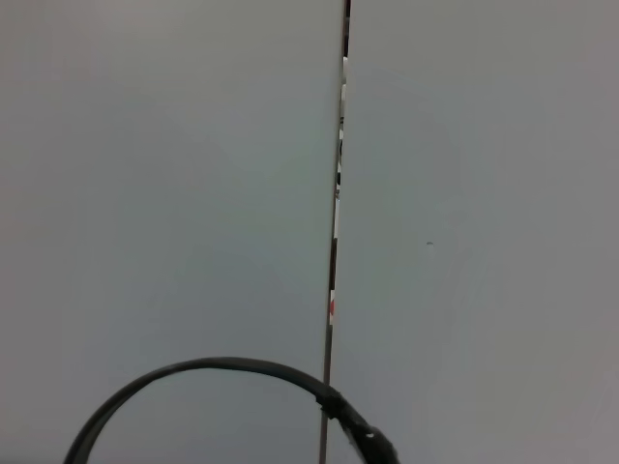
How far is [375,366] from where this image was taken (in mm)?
472

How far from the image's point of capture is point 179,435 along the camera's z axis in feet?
1.58

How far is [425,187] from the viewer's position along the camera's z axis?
0.48 m

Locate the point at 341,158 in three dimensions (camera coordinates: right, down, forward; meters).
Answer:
(0.022, -0.063, 0.485)

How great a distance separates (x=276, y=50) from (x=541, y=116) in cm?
22.3

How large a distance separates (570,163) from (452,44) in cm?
13.5

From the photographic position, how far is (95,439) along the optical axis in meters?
0.49

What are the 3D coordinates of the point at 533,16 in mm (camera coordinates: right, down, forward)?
(176, -176, 480)

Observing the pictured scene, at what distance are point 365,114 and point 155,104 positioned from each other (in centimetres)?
17.9

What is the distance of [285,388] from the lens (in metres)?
0.48

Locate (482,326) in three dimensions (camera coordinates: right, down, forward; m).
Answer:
(0.132, 0.074, 0.467)

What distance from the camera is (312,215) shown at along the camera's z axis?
0.48 m

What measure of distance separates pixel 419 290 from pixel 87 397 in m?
0.29

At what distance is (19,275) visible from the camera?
50.5 centimetres

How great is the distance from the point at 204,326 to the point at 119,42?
0.25 meters

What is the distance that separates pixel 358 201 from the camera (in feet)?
1.58

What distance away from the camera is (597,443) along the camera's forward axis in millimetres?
454

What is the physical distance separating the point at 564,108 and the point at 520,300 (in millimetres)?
157
